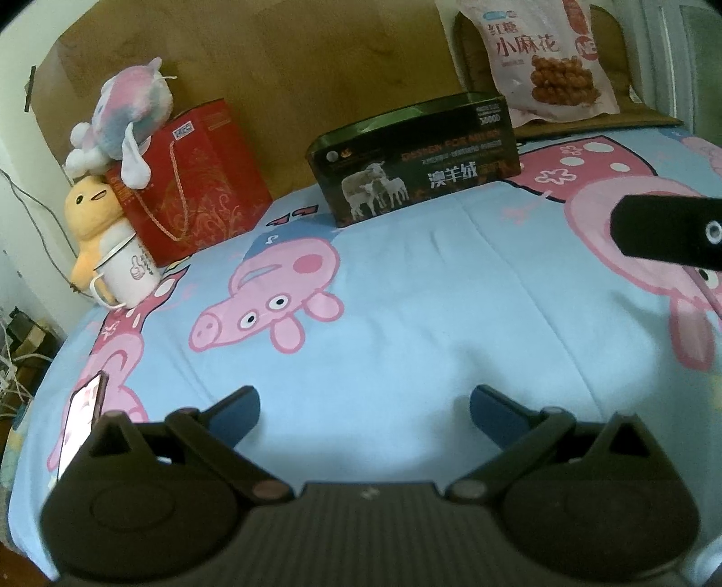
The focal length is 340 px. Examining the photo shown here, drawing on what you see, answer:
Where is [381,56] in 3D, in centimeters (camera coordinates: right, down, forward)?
(1.6, -38.1, 39.8)

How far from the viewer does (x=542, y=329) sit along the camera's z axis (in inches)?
6.62

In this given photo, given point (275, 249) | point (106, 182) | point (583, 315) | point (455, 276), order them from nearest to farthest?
point (583, 315) → point (455, 276) → point (275, 249) → point (106, 182)

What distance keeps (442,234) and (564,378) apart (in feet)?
0.51

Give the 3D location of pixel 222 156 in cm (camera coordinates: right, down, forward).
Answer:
(-19.8, -20.7, 38.5)

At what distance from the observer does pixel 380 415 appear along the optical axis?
16.6cm

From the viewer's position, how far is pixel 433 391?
0.17 metres

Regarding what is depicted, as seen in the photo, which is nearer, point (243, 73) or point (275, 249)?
point (275, 249)

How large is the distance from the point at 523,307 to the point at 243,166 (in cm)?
42.6

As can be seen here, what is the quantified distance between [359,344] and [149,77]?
486 millimetres

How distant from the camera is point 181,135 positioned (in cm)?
34.5

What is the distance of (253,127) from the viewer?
0.45 metres

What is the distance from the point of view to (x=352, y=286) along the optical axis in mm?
251

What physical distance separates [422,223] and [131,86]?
44.3cm

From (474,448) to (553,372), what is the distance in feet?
0.18

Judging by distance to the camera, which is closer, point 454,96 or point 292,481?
point 292,481

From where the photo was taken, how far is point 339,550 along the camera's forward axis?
0.04m

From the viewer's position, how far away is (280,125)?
1.505 feet

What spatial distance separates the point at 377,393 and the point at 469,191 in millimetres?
224

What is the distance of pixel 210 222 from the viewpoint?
0.43m

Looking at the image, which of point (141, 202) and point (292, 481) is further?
point (141, 202)

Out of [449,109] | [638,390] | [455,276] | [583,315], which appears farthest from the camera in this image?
[449,109]

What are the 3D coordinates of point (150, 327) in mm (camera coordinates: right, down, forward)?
(-254, 19, 328)
